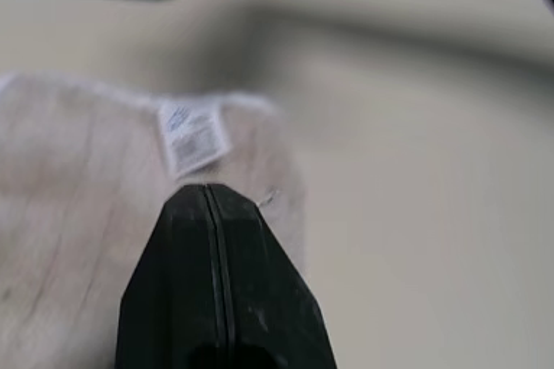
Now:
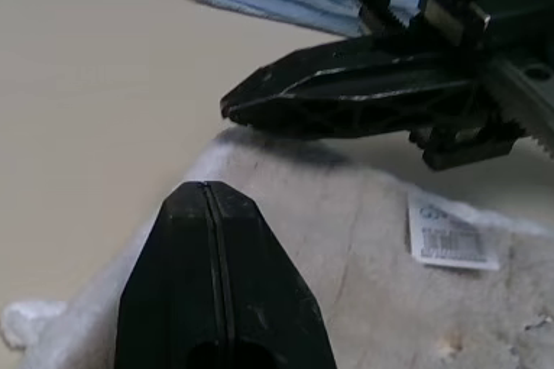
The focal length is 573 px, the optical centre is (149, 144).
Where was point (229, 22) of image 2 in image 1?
[6, 4]
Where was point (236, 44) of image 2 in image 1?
[16, 23]
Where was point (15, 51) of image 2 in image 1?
out of view
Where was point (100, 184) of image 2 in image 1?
out of view
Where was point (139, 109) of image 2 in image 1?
out of view
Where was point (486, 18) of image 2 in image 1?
moved
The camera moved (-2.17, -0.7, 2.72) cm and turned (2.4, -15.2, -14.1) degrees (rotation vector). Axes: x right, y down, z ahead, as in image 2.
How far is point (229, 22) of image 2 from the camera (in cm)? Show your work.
Match in image 1: (6, 4)
Lens distortion: small
Without the rotation = (6, 4) rotated by (-2.4, 15.2, 14.1) degrees = (194, 21)
Parallax in x = 194 − 229 = -35 px
Pixels from centre = 194 − 149 = 45 px
Depth = (focal length × move right − pixels from centre × move ahead) / parallax = (573 × (-2.17) − 45 × 2.72) / (-35) = (-1243.41 − 122.4) / (-35) = -1365.81 / (-35) = 39.0 cm
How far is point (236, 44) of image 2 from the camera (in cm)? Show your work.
Match in image 1: (16, 23)
Lens distortion: small
Without the rotation = (16, 23) rotated by (-2.4, 15.2, 14.1) degrees = (199, 40)
Parallax in x = 199 − 236 = -37 px
Pixels from centre = 199 − 149 = 50 px
Depth = (focal length × move right − pixels from centre × move ahead) / parallax = (573 × (-2.17) − 50 × 2.72) / (-37) = (-1243.41 − 136) / (-37) = -1379.41 / (-37) = 37.3 cm
